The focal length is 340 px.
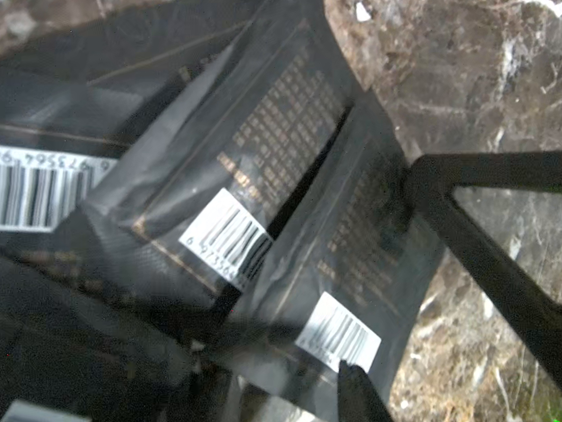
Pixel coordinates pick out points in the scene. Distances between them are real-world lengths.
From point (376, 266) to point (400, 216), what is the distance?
0.063ft

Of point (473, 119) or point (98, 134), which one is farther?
point (473, 119)

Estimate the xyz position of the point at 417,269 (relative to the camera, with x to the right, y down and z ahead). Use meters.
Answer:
(0.052, 0.020, 0.129)

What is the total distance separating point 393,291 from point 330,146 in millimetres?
54

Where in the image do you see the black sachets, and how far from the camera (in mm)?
[233, 185], 91 mm

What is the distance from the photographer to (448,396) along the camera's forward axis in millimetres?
150

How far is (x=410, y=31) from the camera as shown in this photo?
132 millimetres

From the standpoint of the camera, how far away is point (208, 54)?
0.307 feet

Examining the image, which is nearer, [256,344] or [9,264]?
[9,264]

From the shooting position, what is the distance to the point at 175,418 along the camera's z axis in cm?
7.9

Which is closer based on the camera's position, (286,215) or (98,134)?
(98,134)

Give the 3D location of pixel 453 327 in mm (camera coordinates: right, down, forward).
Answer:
(75, 47, 151)

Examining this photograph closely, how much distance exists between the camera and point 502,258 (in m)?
0.10

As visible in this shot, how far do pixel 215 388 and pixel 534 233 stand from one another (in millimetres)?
181

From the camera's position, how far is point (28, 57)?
0.08m

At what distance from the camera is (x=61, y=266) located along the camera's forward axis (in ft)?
0.25

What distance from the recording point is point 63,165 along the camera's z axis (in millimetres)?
76

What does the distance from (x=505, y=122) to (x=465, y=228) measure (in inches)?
3.79
